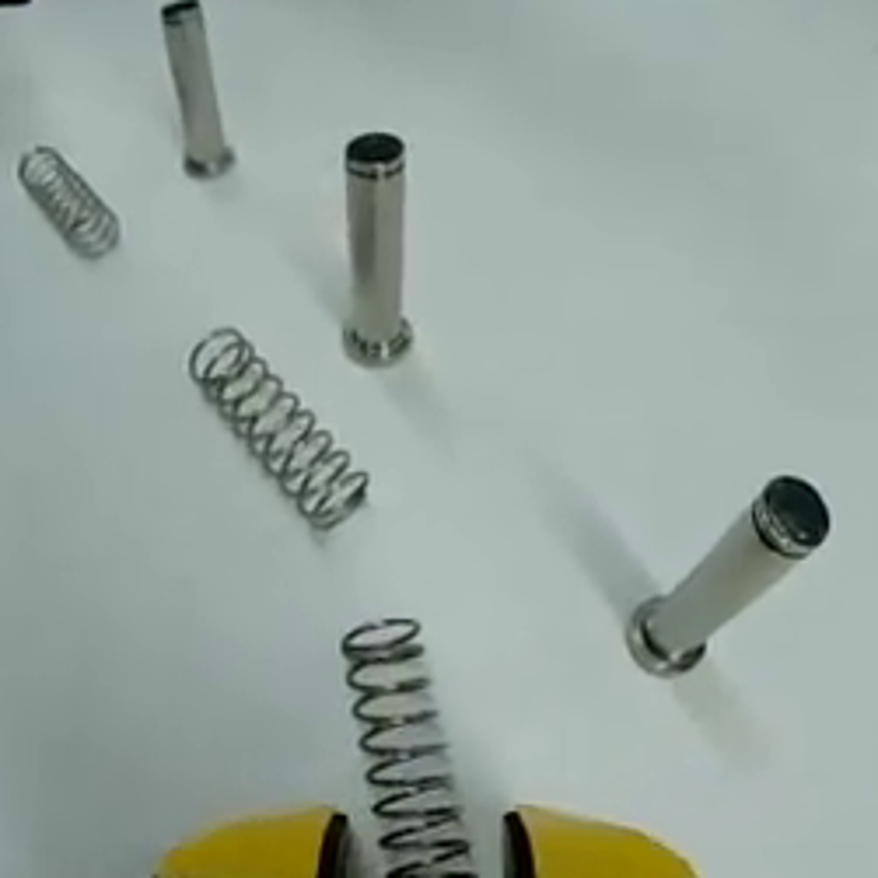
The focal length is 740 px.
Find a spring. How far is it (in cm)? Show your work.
Pixel: (400, 736)
Opposite edges: (363, 769), (446, 755)
Size in the image = √((446 − 363)² + (769 − 755)²) = 84 px
True size ≈ 1.5 cm
Depth = focal length × true size ÷ size in the image = 740 × 1.5 ÷ 84 = 13.2 cm
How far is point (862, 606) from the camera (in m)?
0.143
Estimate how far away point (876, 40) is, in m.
0.307
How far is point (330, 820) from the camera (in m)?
0.101
